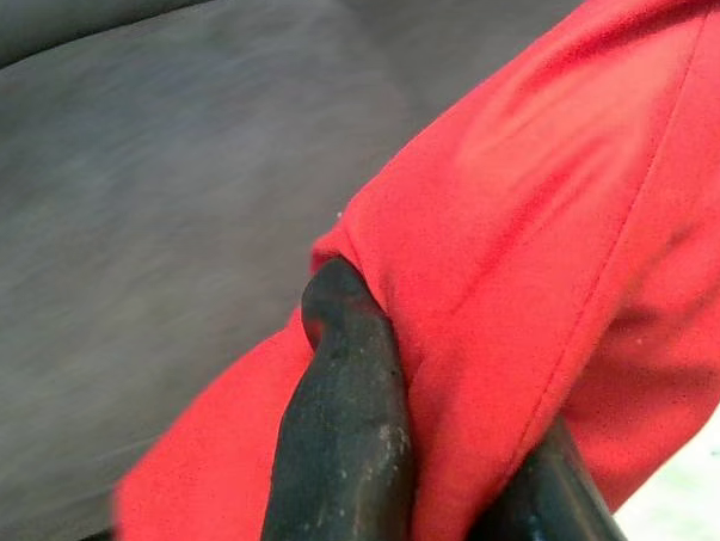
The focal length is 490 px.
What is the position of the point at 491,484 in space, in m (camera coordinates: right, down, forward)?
(0.015, 0.024, 0.053)

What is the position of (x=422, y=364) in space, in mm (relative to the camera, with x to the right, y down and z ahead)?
(8, 12, 64)

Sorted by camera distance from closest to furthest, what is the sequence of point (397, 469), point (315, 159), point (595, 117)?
point (397, 469), point (595, 117), point (315, 159)

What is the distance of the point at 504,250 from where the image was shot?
6.5 cm

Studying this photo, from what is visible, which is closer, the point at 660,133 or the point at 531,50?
the point at 660,133

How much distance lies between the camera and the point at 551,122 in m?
0.078

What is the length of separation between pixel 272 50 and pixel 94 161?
20.9 centimetres

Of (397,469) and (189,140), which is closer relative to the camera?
(397,469)

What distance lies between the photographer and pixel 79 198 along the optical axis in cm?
40.2

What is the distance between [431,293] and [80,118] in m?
0.513

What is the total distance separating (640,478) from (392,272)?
6.5cm

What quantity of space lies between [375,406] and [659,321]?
52 millimetres

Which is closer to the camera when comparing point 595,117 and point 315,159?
point 595,117

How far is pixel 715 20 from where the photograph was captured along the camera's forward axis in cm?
7.7

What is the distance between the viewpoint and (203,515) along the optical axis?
99 millimetres

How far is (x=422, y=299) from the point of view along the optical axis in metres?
0.069

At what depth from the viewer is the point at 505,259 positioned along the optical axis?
0.210 ft

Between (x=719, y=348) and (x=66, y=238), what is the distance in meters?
0.421

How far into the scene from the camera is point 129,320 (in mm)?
351

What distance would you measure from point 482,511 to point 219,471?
0.068 m

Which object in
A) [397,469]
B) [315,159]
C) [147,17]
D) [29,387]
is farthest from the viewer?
[147,17]

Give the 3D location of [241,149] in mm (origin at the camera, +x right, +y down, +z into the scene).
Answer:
(-101, -103, 414)

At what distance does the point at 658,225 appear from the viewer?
0.218 ft
